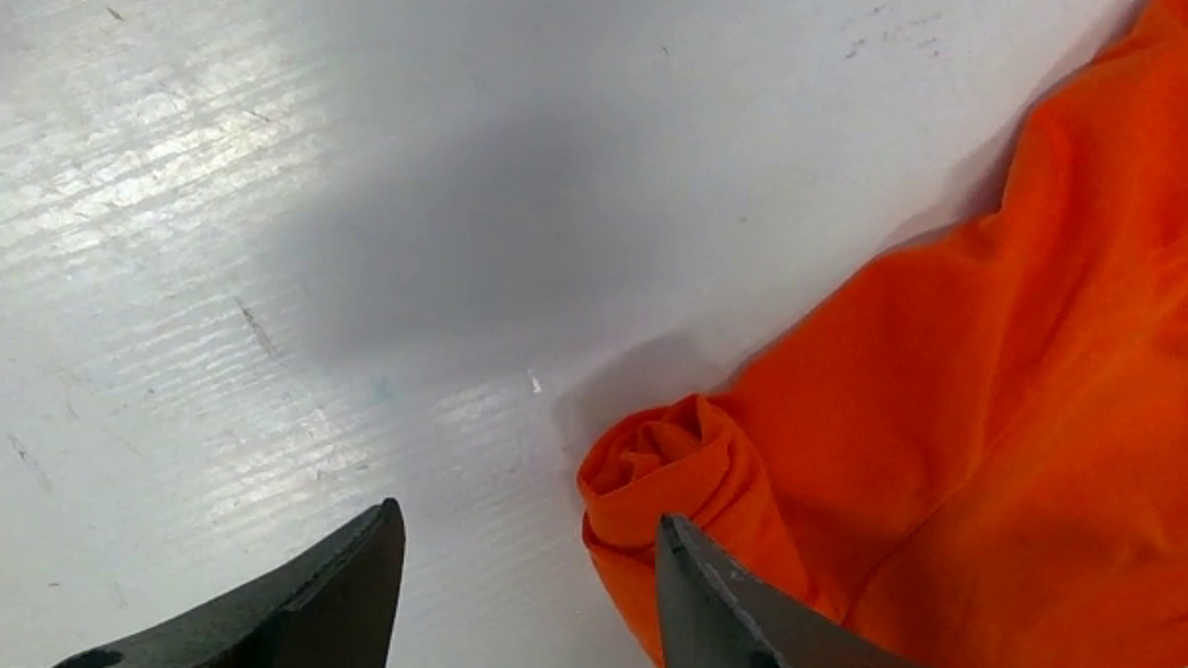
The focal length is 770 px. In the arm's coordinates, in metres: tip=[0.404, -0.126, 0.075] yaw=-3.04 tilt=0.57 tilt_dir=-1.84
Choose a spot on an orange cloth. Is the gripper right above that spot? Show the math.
Orange cloth: pixel (949, 461)
Going straight down, the gripper lands at: (485, 422)
Error right in the image ≈ 0.130 m
Error up in the image ≈ -0.014 m
Image right, in the arm's axes = (cos(yaw), sin(yaw)) = (cos(-3.04), sin(-3.04)) = (-0.995, -0.101)
Image up, in the arm's axes = (-sin(yaw), cos(yaw)) = (0.101, -0.995)
Move = error right × image right + error up × image up = 0.130 × (-0.995, -0.101) + (-0.014) × (0.101, -0.995) = (-0.131, 0.001) m
Target = tip + move = (0.404, -0.126) + (-0.131, 0.001) = (0.273, -0.125) m
Distance to move = √((-0.131)² + 0.001²) = 0.131 m
Lined up (within 0.02 m)? 0.131 ≥ 0.02, so no
